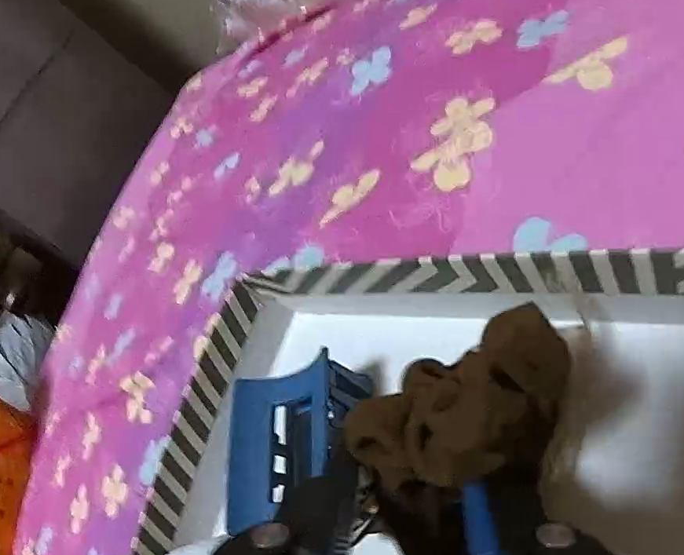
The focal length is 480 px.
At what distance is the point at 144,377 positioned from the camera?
1.096 ft

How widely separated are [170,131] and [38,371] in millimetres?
754

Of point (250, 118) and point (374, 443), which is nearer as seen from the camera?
point (374, 443)

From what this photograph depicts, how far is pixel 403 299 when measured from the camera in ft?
0.576

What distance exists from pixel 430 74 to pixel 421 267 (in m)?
0.196

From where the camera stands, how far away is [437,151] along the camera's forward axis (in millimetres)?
222

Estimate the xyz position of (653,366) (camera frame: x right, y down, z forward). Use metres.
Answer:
(0.088, 0.024, 0.114)

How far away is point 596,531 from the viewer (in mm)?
102

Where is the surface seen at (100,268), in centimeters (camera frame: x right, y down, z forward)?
(-32.9, -1.9, 59.5)

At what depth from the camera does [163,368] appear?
0.317 metres

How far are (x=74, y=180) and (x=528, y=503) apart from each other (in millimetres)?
1296

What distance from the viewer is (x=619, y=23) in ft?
0.660

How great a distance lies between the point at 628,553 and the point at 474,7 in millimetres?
359

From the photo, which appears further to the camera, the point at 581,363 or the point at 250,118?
the point at 250,118

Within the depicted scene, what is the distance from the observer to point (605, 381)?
0.123m

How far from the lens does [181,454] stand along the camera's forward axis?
7.76 inches

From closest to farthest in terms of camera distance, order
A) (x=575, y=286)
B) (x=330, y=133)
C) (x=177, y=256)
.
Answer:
(x=575, y=286) → (x=330, y=133) → (x=177, y=256)

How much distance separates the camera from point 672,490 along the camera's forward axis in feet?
0.307

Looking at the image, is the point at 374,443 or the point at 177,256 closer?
the point at 374,443

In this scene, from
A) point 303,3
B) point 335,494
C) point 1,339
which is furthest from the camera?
point 1,339

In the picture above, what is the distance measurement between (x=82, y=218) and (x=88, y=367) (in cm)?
83.2

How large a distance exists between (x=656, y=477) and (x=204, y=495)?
185 mm

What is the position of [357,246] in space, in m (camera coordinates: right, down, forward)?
(0.008, -0.015, 0.237)
